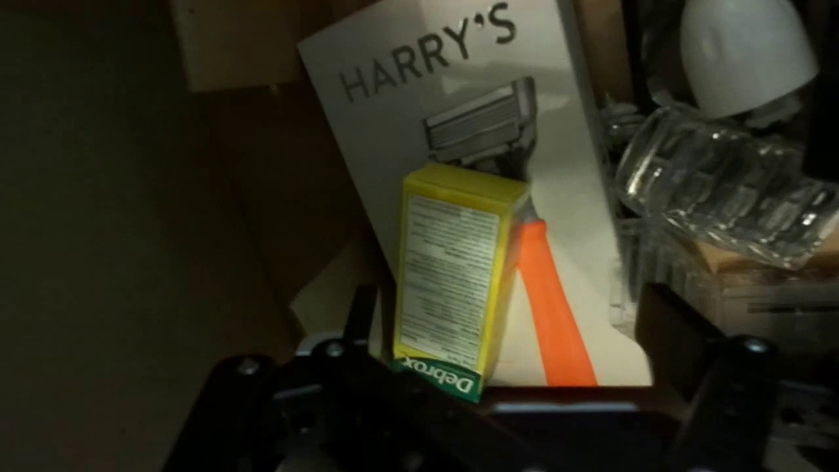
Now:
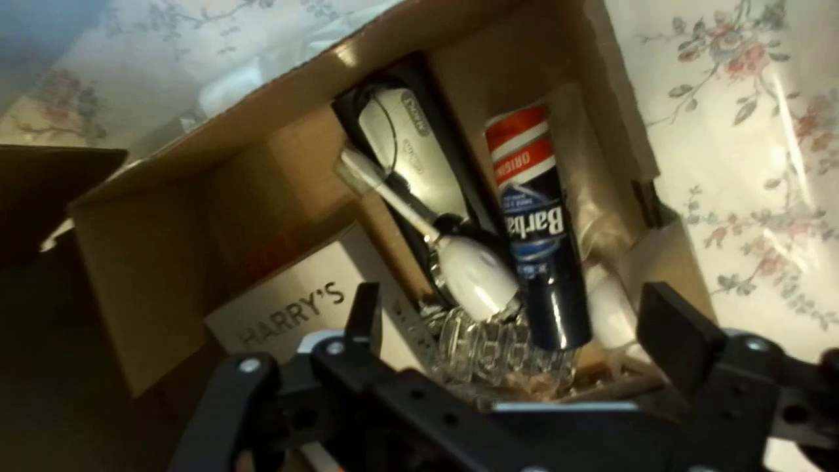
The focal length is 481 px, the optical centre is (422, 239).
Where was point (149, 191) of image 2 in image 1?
out of view
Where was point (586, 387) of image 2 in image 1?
[818, 281]
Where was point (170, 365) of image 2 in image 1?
[244, 78]
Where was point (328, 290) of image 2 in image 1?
[493, 16]
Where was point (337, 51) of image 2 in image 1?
out of view
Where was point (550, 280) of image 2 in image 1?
out of view
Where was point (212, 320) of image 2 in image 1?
[308, 47]
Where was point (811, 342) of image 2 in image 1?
out of view
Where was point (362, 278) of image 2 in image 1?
[556, 3]
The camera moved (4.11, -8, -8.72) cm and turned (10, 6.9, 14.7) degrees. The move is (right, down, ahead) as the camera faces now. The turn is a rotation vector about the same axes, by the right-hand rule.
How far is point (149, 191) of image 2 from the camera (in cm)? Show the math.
In image 1: out of view, so can't triangulate
Depth: about 27.1 cm
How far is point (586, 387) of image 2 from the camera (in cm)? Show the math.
In image 1: (818, 281)
Lens distortion: small
Without the rotation = (818, 281) rotated by (-10, -6.9, -14.7) degrees = (742, 271)
Shift in x = 742 - 586 = 156 px
Pixels from centre = 742 - 422 = 320 px
Depth = (focal length * move right - pixels from centre * move ahead) / shift = (481 * 4.11 - 320 * (-8.72)) / 156 = (1976.91 - (-2790.4)) / 156 = 4767.31 / 156 = 30.6 cm
